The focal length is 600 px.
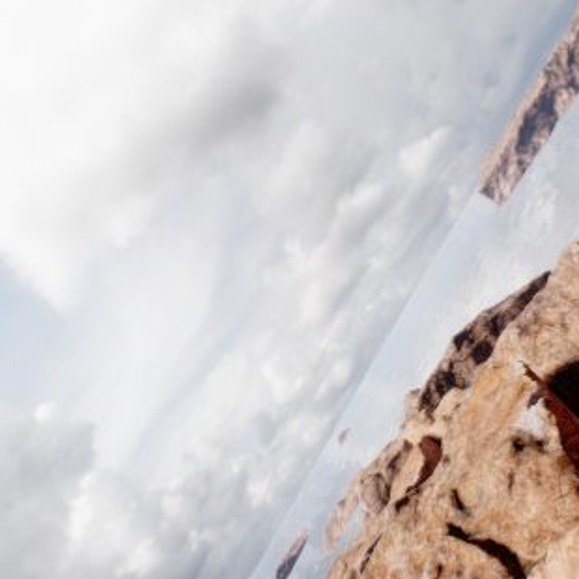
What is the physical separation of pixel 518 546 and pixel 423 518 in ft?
43.7

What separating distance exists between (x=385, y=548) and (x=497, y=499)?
26851mm

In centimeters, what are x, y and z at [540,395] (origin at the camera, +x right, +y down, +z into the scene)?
(1972, 823, 4509)

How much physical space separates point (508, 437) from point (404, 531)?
24971mm

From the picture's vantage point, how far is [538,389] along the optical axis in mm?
45836

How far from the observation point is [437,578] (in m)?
41.8

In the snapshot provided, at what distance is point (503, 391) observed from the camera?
180ft

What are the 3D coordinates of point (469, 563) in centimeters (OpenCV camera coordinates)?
(1252, 1875, 3996)

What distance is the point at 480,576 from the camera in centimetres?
3779

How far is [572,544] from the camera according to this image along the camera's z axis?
24772mm

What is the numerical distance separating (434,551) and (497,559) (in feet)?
24.3

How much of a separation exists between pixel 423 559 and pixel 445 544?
135 inches

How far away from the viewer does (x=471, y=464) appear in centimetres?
5097

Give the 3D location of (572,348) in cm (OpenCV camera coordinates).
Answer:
(3126, 649, 6333)

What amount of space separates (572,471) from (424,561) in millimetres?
15829

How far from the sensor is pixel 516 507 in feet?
130

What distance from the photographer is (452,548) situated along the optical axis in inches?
1684

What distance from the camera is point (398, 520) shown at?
211 ft
